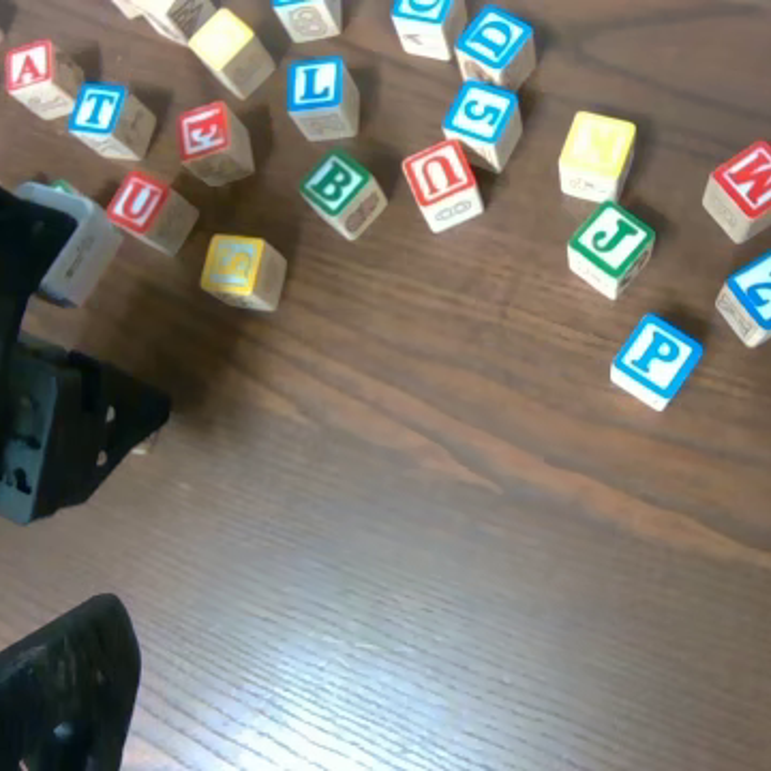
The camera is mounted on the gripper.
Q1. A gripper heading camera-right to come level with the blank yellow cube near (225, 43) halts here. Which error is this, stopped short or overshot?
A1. Overshot

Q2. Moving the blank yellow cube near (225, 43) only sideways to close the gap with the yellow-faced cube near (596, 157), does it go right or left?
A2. Right

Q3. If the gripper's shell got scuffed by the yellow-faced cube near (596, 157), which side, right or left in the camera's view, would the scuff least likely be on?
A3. Left

